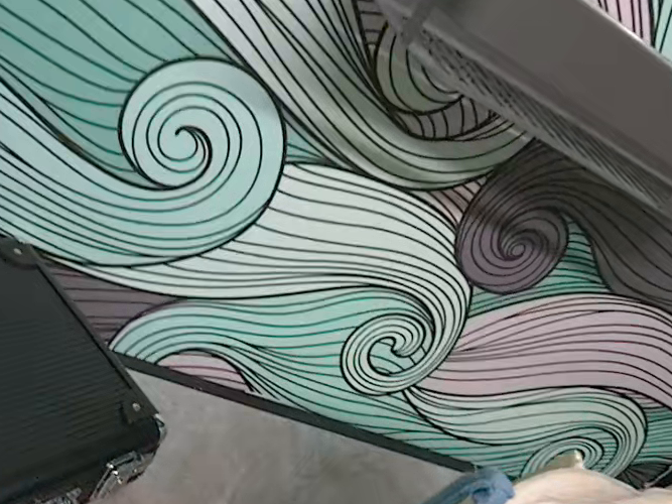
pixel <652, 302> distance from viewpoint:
772 mm
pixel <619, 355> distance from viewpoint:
807 mm
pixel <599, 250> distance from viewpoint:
713 mm
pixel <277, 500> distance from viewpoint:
555 mm
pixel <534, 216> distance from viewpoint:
670 mm
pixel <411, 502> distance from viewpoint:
666 mm
